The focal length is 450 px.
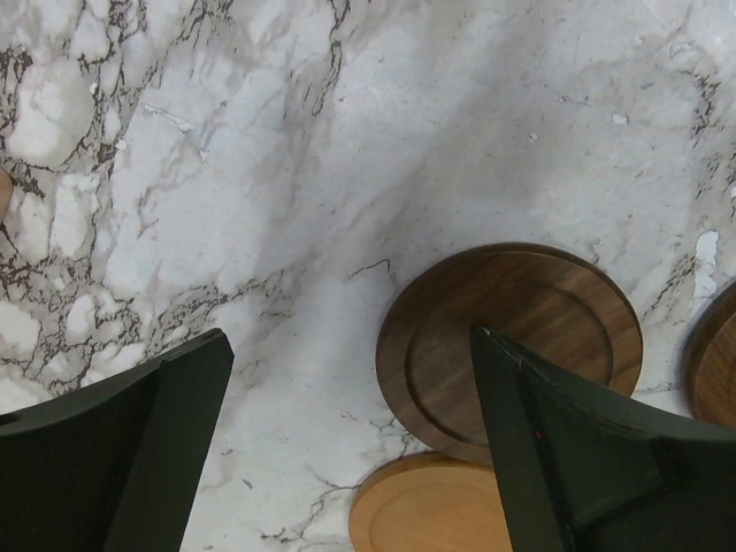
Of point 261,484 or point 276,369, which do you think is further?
point 261,484

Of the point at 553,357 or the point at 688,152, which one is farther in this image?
the point at 553,357

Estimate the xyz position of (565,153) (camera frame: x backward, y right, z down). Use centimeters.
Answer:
(-13.1, 5.6, -3.8)

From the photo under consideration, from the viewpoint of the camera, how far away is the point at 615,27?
4.59 inches

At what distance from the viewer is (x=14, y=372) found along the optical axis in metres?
0.190

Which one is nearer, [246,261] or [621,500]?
[621,500]

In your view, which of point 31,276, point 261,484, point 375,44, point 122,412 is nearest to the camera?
point 122,412

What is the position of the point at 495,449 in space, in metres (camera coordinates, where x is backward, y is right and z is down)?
(-0.126, 0.034, 0.047)

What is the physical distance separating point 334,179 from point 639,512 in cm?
11.3

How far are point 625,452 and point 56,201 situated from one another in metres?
0.179

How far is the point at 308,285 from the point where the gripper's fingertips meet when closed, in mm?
24

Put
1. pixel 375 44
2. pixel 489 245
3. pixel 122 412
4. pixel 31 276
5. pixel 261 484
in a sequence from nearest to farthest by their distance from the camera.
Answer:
pixel 122 412
pixel 375 44
pixel 489 245
pixel 31 276
pixel 261 484

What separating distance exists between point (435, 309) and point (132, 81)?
0.386 ft

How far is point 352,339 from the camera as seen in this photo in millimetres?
165

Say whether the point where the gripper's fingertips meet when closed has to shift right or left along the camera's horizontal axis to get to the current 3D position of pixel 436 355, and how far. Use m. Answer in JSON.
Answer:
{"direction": "right", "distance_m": 0.029}

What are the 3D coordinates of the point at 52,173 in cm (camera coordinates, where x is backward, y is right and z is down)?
(-15.1, -10.8, -3.7)

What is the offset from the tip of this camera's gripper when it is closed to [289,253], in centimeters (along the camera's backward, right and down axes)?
(-0.4, -2.1, -2.8)

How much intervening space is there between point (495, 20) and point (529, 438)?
10.6 cm

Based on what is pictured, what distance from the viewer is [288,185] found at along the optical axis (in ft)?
0.472

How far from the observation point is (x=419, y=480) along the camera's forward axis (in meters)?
0.181

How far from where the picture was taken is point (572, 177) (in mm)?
133

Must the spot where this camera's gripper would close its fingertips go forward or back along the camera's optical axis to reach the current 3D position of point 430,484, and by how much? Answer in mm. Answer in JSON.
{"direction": "forward", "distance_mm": 33}

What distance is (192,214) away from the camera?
0.151m

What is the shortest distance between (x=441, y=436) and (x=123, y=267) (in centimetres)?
13.3

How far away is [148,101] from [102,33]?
0.84 inches

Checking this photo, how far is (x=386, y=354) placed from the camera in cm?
15.9

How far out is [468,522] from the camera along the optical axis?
190 mm
